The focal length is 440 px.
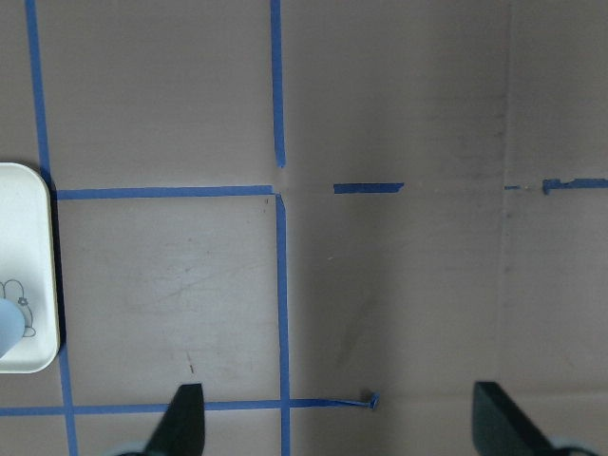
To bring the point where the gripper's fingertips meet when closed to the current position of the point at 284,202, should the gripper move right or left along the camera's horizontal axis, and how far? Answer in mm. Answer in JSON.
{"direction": "left", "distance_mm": 37}

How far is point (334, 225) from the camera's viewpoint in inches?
18.37

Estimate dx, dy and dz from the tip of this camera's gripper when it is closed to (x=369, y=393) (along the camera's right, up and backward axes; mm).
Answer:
(57, -128, -334)

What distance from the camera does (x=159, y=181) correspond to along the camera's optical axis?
0.46 metres

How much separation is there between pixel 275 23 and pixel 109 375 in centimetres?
41.3

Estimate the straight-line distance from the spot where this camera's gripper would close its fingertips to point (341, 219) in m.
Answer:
0.31

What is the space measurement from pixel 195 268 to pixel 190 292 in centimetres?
2.7

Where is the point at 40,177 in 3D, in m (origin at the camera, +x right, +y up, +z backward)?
(-0.269, 0.051, -0.440)

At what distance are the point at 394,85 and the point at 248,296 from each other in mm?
269

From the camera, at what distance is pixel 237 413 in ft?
1.61

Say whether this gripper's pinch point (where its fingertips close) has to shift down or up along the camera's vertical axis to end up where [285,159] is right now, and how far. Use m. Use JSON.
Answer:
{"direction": "up", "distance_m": 0.129}

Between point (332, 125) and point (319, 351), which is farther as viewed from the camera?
point (319, 351)

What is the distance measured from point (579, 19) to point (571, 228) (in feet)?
0.71

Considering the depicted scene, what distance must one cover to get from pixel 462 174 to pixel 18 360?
514 mm

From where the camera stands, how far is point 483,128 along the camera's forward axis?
457 millimetres

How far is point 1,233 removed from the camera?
45.3cm

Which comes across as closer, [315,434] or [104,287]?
[104,287]

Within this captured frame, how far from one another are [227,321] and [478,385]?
1.206ft

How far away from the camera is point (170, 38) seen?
436mm

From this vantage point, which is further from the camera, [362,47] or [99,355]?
[99,355]

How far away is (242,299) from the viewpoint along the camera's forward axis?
1.557ft

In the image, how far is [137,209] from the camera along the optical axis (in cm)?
45.8

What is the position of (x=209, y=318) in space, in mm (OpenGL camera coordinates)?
(-107, -99, -476)

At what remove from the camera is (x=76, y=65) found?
17.18 inches

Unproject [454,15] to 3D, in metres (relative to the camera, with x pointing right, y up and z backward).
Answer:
(0.147, 0.213, -0.441)
